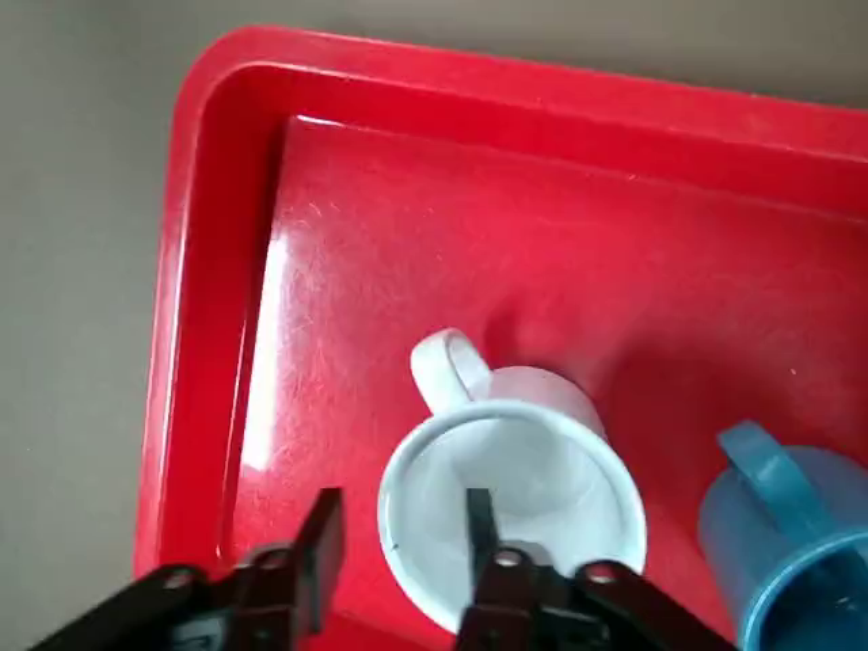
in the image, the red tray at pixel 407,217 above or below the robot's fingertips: above
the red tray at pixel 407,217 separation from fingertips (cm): 11.3
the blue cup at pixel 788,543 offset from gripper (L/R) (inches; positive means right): 4.0
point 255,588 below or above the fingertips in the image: below
